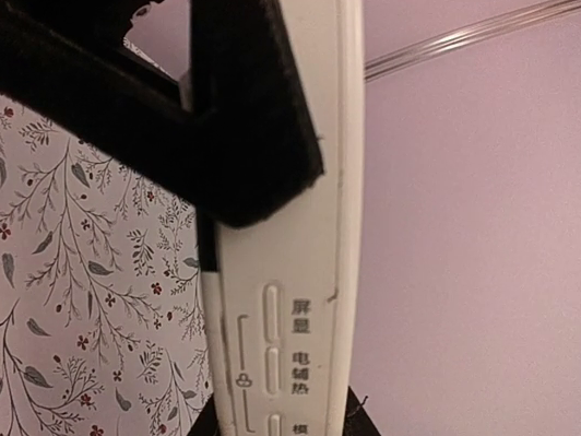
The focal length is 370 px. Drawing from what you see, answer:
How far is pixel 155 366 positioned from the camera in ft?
1.293

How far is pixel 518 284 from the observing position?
1.816 feet

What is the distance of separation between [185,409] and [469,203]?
1.872ft

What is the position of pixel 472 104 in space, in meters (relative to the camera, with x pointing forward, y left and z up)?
(0.671, -0.370, 0.227)

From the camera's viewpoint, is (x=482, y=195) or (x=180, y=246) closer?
(x=180, y=246)

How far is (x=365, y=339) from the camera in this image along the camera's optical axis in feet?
2.112

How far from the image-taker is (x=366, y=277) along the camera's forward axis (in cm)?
67.7

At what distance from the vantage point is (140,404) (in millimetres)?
352

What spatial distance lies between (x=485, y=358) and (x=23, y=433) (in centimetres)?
64.3

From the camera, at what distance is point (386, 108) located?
75.0 centimetres

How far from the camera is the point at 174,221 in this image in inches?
20.34

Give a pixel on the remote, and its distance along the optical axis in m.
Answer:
(304,279), 0.053 m

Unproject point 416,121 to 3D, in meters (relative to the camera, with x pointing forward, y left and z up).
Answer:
(0.714, -0.258, 0.194)

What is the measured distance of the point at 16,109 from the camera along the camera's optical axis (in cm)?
30.8

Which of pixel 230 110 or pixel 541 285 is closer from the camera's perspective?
pixel 230 110

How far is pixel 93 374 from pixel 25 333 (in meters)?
0.084

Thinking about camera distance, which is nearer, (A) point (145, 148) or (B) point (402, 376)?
(A) point (145, 148)

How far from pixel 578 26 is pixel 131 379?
3.433ft
